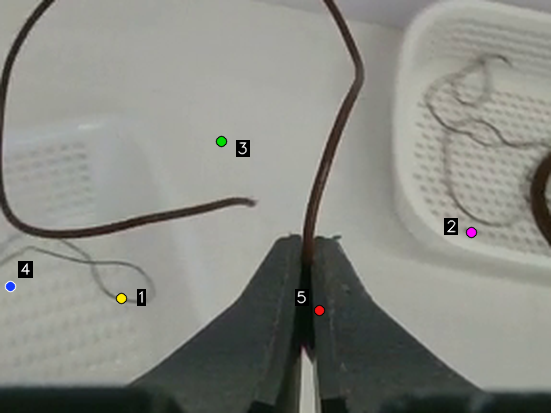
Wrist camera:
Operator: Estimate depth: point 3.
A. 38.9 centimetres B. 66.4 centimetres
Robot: B
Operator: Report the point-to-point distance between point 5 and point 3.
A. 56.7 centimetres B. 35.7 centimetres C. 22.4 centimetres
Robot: A
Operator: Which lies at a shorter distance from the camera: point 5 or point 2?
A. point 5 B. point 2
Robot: A
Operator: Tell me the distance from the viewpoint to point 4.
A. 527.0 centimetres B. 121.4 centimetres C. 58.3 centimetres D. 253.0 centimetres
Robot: C
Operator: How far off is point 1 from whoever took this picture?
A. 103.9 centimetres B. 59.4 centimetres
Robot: B
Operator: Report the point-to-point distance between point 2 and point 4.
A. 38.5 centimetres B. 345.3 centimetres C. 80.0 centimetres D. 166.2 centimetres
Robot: A
